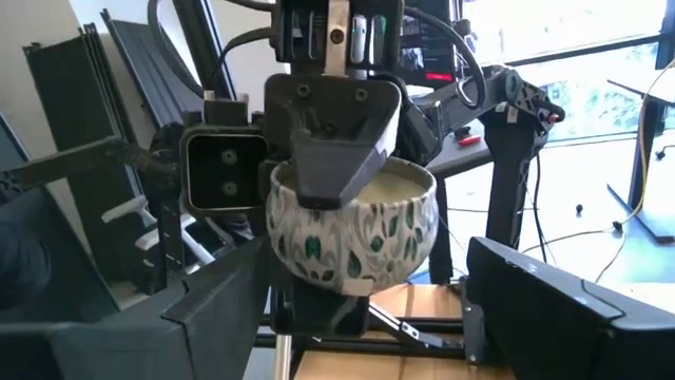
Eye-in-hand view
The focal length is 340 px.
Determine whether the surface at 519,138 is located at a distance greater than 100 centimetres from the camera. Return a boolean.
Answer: false
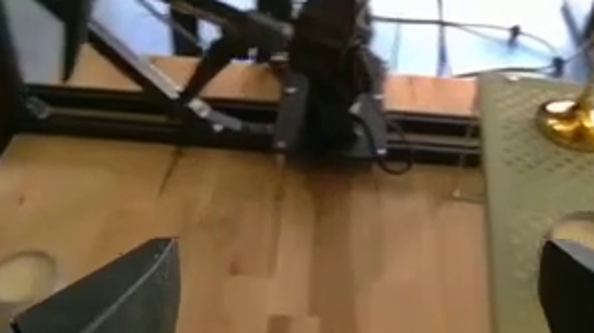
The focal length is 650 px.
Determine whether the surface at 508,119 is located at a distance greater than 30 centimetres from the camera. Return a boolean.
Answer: true
